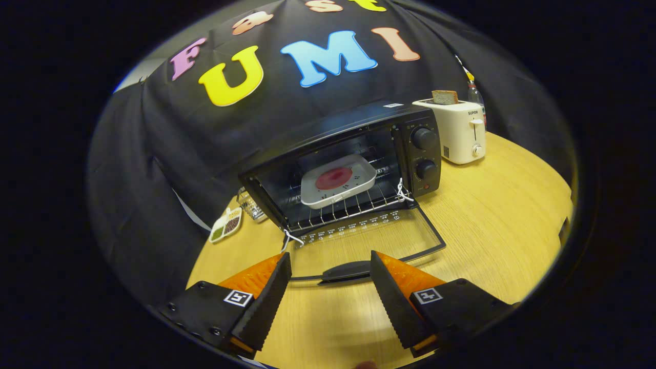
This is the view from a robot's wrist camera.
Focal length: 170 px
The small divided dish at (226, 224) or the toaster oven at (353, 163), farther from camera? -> the small divided dish
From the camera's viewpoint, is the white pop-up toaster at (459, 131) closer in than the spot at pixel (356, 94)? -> yes
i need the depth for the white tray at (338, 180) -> 0.326 metres
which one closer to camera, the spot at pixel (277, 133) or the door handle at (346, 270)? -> the door handle at (346, 270)
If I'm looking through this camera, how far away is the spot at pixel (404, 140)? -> 0.228 metres
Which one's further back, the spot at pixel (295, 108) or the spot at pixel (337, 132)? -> the spot at pixel (295, 108)
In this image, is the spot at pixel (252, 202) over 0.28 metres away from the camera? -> yes
